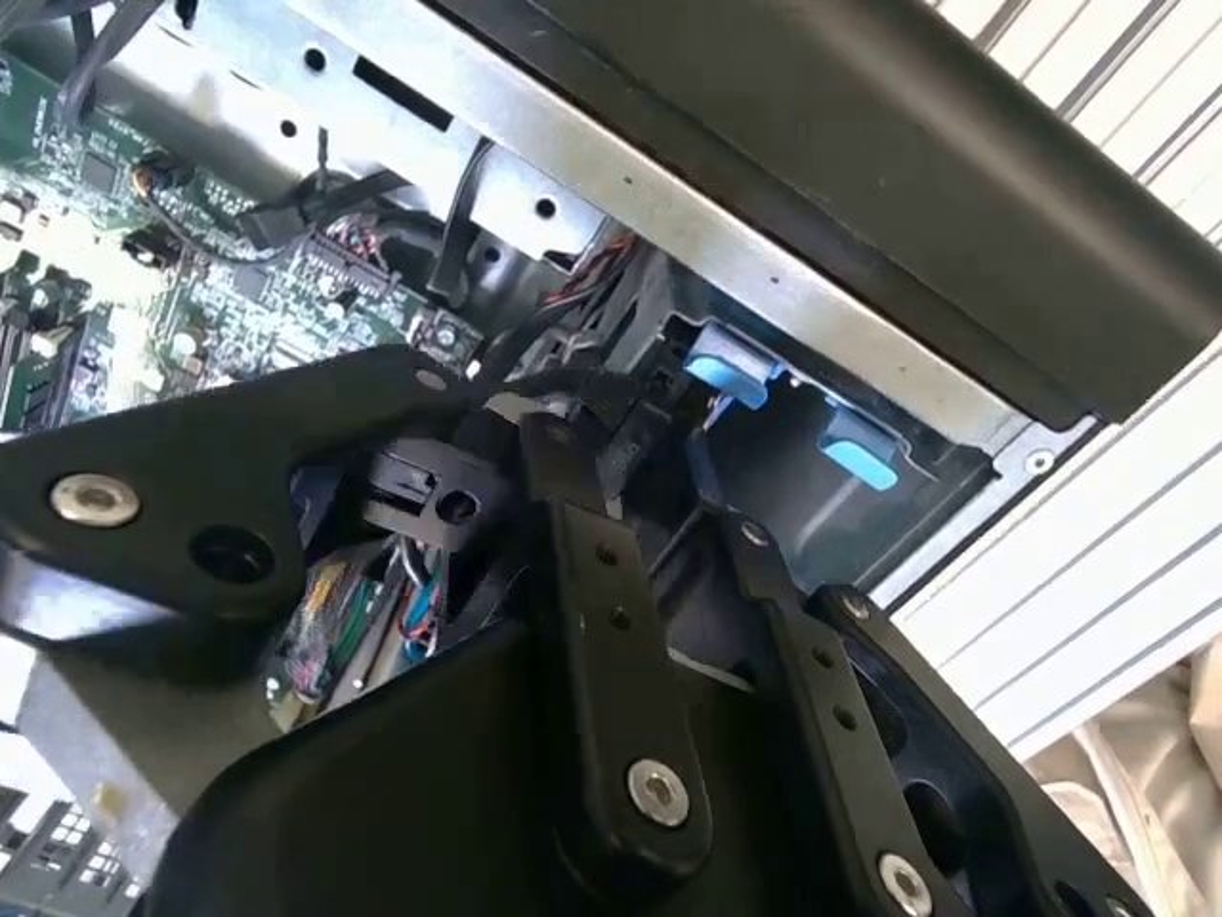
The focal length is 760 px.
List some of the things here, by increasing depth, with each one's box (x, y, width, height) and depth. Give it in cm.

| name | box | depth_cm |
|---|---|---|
| blue plastic latch | [685, 325, 90, 84] | 13.9 |
| blue plastic latch | [819, 407, 80, 84] | 14.5 |
| green circuit board | [0, 55, 424, 373] | 29.0 |
| beige fabric | [1027, 640, 195, 277] | 63.5 |

